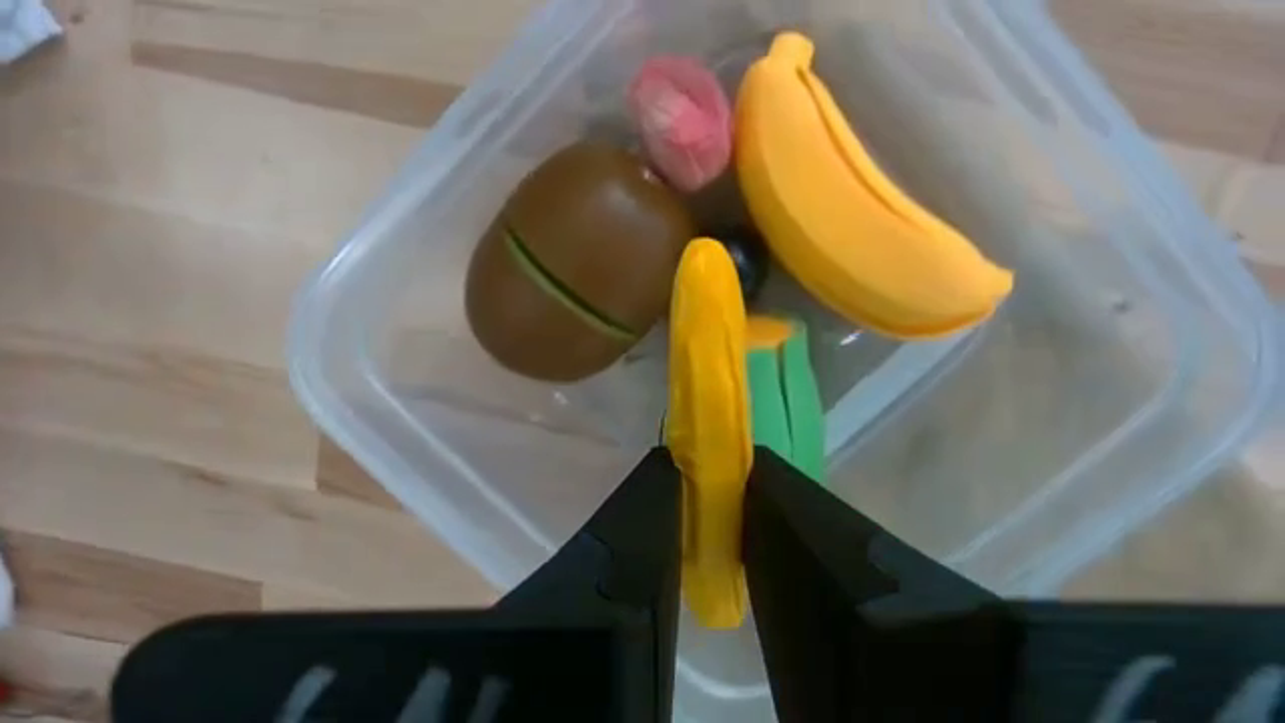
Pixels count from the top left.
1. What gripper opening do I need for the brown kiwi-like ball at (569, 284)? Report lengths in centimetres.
Approximately 6.3 centimetres
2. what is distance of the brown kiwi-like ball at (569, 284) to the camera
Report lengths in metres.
Approximately 0.162 metres
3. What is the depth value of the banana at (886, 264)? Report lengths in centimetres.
Approximately 17.1 centimetres
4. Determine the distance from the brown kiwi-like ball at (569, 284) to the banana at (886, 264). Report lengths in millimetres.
Approximately 83 millimetres
